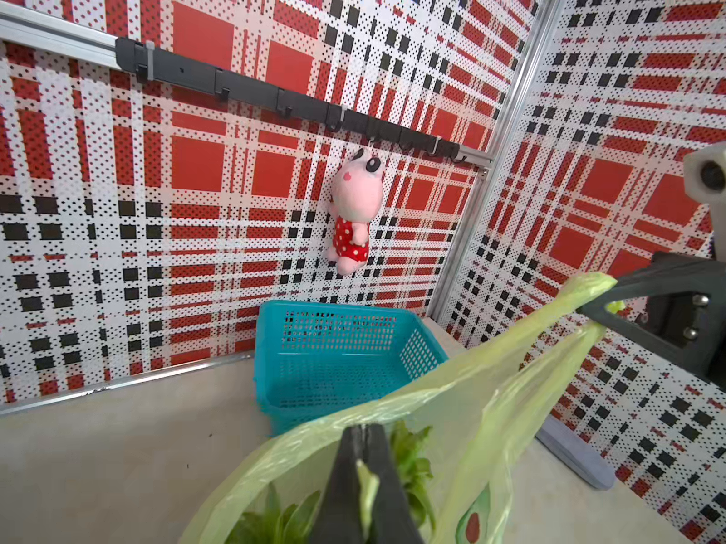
1. Distance of the surface at 12,204 relative to the surface at 702,285? Use a full sentence.
A straight line from the surface at 702,285 to the surface at 12,204 would be 0.648 metres long.
2. If you stretched a string from the surface at 546,97 straight to the surface at 127,428, how long would it be? Use a full sentence.
A straight line from the surface at 546,97 to the surface at 127,428 would be 1.001 metres long.
3. Tell me the distance between the camera and the surface at 649,45. Use a full sentence.
Measured from the camera, the surface at 649,45 is 0.561 metres away.
4. What's the camera depth reading for the surface at 669,101? Use a full sentence.
The distance between the lens and the surface at 669,101 is 0.543 metres.
5. From the camera, how far is the surface at 546,97? Use a full sentence.
The surface at 546,97 is at a depth of 0.706 metres.
6. Is the separation between the surface at 127,428 and the camera under 0.72 metres?
yes
7. Looking at this photo, what's the depth of the surface at 39,470? Use a full sentence.
The camera is separated from the surface at 39,470 by 0.371 metres.
8. Say the depth of the surface at 702,285. Use a full sentence.
Measured from the camera, the surface at 702,285 is 0.191 metres away.
